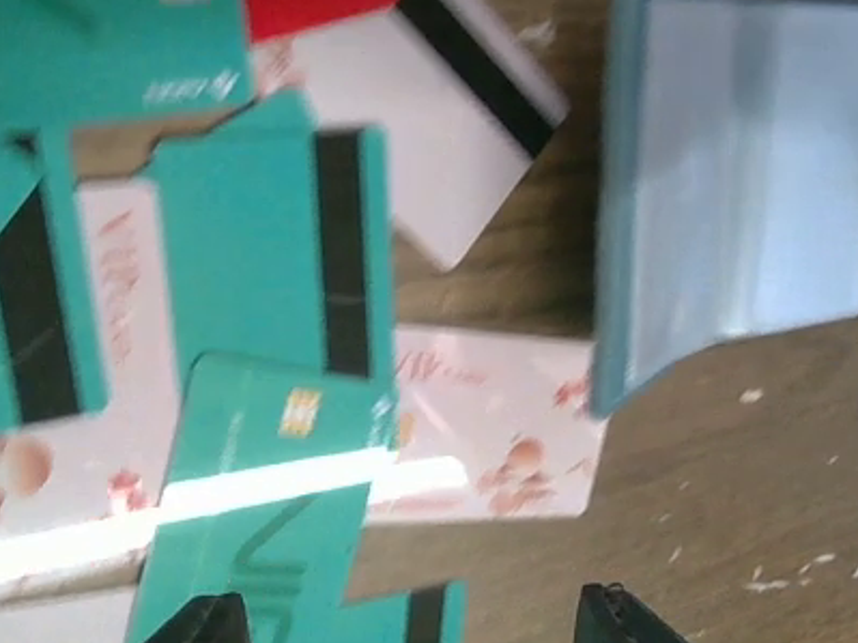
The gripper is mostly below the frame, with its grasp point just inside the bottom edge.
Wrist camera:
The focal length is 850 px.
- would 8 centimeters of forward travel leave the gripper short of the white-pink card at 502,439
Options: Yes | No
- Yes
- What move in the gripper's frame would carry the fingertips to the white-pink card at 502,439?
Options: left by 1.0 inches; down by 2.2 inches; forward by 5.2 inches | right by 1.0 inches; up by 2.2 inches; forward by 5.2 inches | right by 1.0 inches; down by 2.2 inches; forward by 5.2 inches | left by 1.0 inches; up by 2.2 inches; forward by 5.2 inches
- right by 1.0 inches; down by 2.2 inches; forward by 5.2 inches
